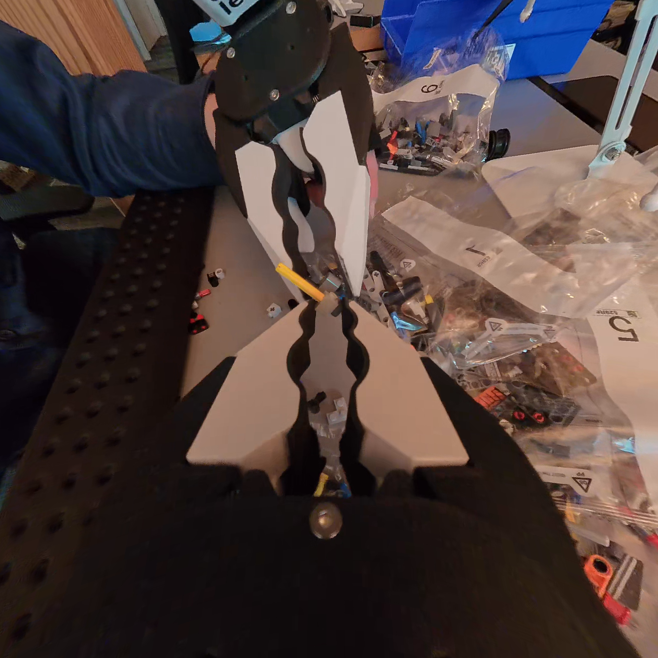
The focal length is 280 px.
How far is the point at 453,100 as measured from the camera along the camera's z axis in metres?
0.331

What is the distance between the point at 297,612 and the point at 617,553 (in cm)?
18.8

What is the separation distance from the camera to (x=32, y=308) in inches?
10.91

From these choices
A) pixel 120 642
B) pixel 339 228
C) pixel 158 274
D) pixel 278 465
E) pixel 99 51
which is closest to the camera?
pixel 120 642

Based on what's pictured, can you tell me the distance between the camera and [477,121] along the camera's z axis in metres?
0.319

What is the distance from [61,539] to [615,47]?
3443 millimetres

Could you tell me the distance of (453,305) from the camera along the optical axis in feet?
0.716

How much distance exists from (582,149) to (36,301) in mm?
643

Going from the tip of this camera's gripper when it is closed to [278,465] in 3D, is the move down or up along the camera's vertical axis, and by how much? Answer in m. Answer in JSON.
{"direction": "down", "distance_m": 0.050}

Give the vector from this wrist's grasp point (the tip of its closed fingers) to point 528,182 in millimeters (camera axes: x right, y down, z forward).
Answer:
(225, -151, 160)

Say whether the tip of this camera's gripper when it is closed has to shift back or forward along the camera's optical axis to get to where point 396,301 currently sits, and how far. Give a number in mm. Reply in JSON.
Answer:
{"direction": "forward", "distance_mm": 71}

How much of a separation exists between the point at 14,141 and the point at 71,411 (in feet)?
0.935

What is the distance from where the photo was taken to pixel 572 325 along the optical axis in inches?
6.73

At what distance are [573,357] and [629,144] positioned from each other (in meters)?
0.361

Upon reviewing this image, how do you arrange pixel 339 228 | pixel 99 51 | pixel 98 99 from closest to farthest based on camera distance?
pixel 339 228 → pixel 98 99 → pixel 99 51

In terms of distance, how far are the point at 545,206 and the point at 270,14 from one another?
0.296 metres

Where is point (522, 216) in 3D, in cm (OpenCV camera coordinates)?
(19.6, -11.4, 28.0)

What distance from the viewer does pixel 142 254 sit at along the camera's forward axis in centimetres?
27.6

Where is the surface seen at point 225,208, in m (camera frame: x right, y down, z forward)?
(-0.129, -0.150, 0.343)

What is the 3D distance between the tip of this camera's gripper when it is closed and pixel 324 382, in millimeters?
85

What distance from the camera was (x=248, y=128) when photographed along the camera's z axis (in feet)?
0.530

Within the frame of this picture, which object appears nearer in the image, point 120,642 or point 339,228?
point 120,642

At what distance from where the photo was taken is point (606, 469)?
0.147 m

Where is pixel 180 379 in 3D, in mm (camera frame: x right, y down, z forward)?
(-120, 41, 223)

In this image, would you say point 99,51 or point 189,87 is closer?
point 189,87

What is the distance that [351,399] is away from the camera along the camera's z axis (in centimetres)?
7.9
